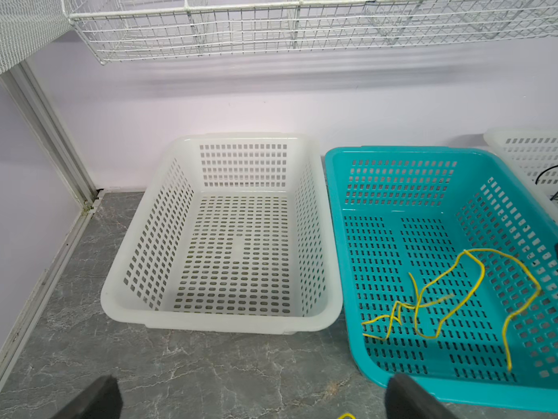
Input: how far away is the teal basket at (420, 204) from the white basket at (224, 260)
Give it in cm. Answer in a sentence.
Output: I get 36.1 centimeters.
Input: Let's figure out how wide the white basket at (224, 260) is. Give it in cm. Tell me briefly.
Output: The white basket at (224, 260): about 26.5 centimeters.
